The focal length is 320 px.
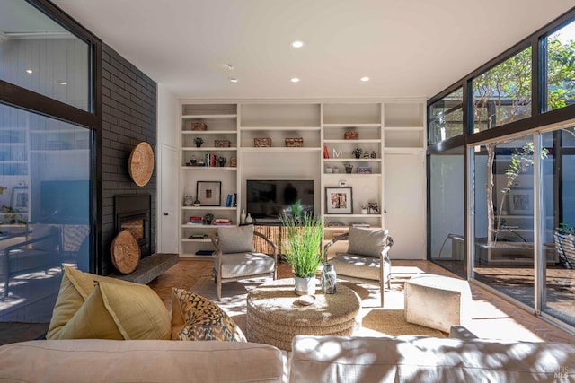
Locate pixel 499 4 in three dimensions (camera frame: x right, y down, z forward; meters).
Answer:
(1.86, -1.64, 2.76)

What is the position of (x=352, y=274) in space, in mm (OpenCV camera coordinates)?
(734, 932, 3561)

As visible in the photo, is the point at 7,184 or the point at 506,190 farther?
the point at 506,190

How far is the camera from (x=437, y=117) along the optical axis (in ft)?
17.9

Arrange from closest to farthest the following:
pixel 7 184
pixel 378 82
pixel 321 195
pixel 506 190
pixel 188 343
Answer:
pixel 188 343
pixel 7 184
pixel 506 190
pixel 378 82
pixel 321 195

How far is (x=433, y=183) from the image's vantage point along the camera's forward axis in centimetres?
559

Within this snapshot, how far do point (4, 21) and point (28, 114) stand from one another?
681 millimetres

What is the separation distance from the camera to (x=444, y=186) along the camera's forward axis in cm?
525

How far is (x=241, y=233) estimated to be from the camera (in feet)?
13.7

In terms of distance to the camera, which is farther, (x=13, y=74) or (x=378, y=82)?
(x=378, y=82)

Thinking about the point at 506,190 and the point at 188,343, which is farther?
the point at 506,190

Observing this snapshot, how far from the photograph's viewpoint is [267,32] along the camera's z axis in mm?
3293

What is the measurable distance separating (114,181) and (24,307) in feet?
5.47

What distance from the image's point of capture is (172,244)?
18.2ft

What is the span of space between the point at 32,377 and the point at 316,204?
521 cm

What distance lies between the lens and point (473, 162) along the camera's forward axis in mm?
4422

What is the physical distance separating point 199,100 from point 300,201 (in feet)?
8.66

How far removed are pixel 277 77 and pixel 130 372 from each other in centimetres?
443

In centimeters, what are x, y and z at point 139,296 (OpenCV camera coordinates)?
(-57, 40, 121)

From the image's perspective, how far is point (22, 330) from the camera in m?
2.50

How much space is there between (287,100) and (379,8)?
3045 millimetres

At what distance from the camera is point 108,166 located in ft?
12.1

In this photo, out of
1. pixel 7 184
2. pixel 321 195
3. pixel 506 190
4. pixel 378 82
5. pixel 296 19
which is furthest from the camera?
pixel 321 195
